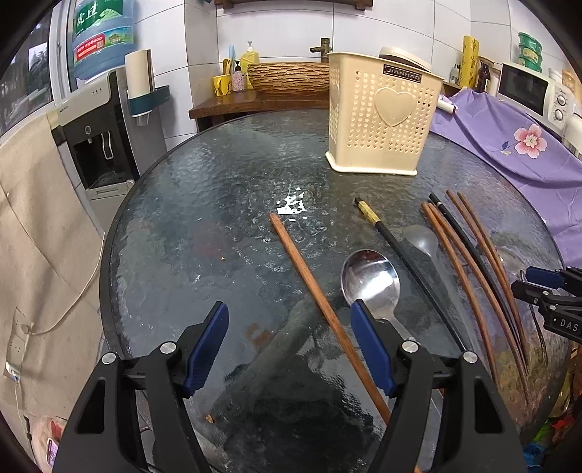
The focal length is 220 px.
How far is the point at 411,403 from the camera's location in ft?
0.145

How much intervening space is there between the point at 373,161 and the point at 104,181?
36.54 inches

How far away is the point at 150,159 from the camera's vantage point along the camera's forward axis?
0.708 metres

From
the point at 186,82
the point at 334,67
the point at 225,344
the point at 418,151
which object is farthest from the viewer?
the point at 186,82

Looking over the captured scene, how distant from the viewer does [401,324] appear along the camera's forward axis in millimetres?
136

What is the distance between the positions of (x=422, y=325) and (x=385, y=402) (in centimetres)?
6.3

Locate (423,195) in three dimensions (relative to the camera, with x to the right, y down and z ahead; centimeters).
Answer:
(17.2, -6.3, 24.7)

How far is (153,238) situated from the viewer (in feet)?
0.647

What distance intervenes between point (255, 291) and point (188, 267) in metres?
0.064

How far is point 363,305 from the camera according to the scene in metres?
0.102

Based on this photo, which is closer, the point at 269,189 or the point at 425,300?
the point at 425,300

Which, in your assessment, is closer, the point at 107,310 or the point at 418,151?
the point at 107,310

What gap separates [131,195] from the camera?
256 mm

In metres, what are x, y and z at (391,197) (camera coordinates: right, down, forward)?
(0.120, -0.056, 0.241)

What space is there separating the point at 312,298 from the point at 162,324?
113 mm

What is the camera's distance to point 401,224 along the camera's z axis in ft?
0.683

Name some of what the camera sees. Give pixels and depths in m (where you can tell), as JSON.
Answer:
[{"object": "round glass table", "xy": [204, 204]}, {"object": "water dispenser", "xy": [98, 138]}, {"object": "beige cloth", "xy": [33, 226]}, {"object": "cream perforated utensil holder", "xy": [382, 116], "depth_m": 0.218}, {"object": "wood-handled metal spoon", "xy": [369, 280], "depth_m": 0.141}, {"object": "single brown chopstick", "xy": [309, 280], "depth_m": 0.158}]

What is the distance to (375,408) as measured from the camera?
3.88 inches
